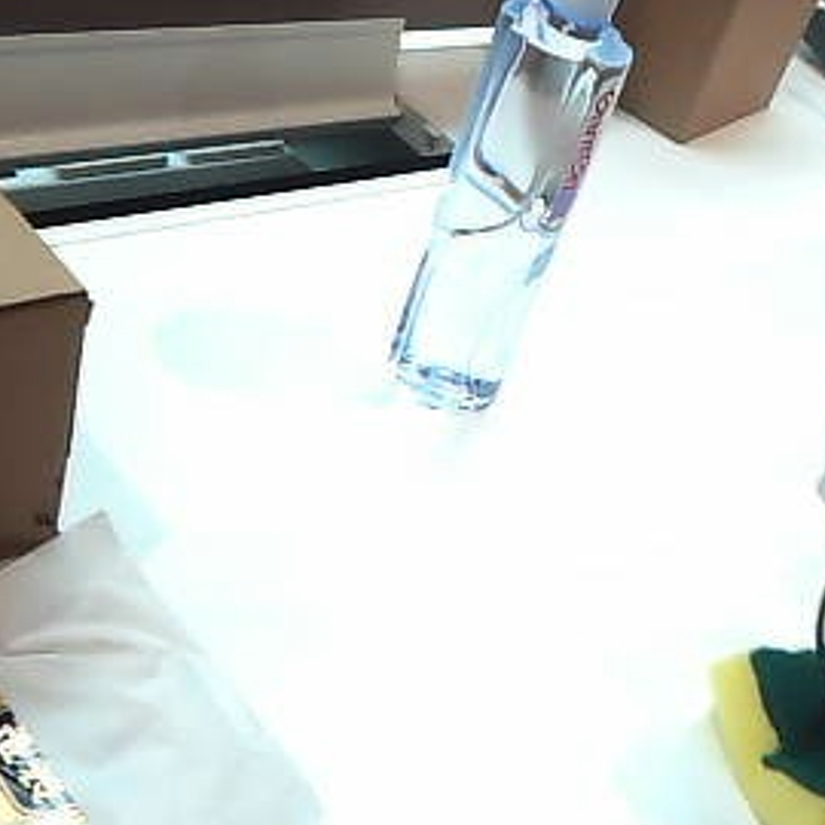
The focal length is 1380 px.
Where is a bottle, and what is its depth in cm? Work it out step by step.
Pixel: (554, 71)
Edge pixels: (453, 163), (572, 201)
Apparent size = sqrt((572 - 453)^2 + (201 - 163)^2) = 125 px
Real size: about 5.8 cm
Depth = focal length * real size / apparent size = 1380 * 5.8 / 125 = 64.0 cm
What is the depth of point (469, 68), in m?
1.042
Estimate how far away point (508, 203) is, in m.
0.639
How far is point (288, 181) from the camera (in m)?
0.836
